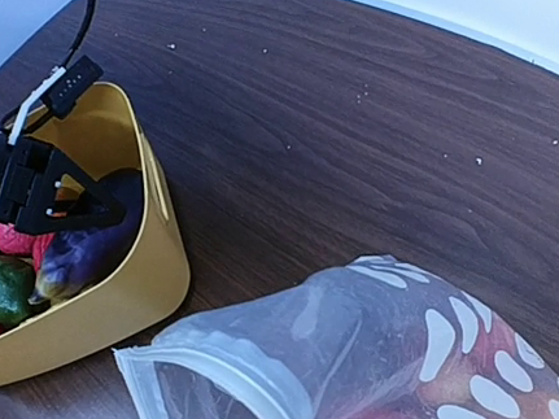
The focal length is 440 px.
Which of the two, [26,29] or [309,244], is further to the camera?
[26,29]

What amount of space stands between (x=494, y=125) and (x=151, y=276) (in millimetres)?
338

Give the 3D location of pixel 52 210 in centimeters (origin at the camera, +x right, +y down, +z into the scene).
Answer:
(-18.4, 0.1, 32.4)

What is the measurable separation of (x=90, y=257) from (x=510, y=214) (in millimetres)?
355

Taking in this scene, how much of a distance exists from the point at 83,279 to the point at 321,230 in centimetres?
20.4

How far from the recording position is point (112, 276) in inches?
10.74

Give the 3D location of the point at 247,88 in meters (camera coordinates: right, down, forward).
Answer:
(-0.036, -0.134, 0.478)

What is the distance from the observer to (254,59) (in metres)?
0.50

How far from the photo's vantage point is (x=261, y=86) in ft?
1.56

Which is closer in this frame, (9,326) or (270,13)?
(9,326)

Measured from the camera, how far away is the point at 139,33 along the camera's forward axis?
59.1 centimetres

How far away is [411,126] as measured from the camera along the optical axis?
406mm

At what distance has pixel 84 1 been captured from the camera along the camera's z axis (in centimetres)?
70.2

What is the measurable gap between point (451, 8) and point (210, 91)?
11.99 inches

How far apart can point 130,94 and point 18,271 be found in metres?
0.27

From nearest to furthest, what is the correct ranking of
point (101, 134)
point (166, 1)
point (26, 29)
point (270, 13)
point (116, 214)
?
point (116, 214) < point (101, 134) < point (270, 13) < point (166, 1) < point (26, 29)

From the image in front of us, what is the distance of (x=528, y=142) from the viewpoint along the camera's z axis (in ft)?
1.22

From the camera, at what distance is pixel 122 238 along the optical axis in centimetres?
35.3

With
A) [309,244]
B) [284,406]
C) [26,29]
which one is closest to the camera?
[284,406]

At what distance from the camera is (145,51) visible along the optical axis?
0.56m

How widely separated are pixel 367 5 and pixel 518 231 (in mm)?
343

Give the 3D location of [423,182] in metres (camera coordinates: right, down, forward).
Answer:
(0.127, -0.024, 0.374)

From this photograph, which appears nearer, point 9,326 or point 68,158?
point 68,158
